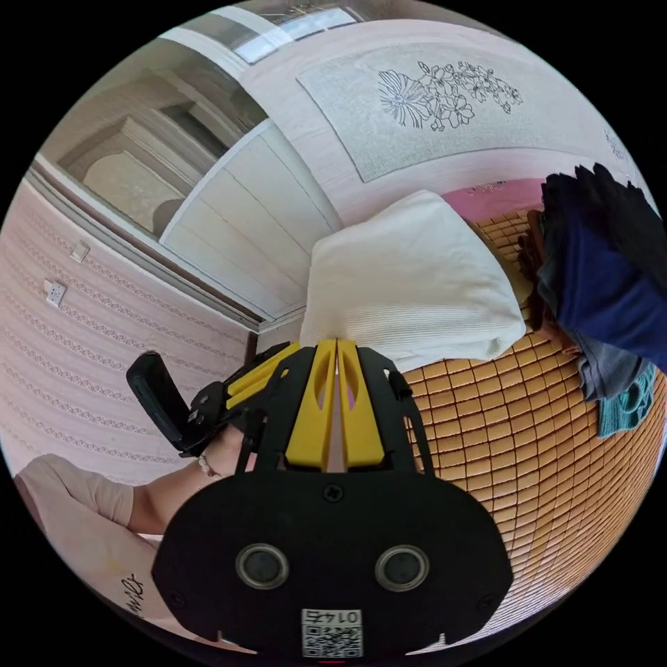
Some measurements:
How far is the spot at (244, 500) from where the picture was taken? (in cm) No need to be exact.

Approx. 4 cm

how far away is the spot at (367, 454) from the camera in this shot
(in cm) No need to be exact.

Approx. 6 cm

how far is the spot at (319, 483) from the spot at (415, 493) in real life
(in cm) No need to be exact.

Approx. 3 cm

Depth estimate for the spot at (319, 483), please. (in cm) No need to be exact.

Approx. 5 cm

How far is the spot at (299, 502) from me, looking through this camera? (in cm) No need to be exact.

Approx. 4 cm

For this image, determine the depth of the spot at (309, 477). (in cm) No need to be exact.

Approx. 5 cm

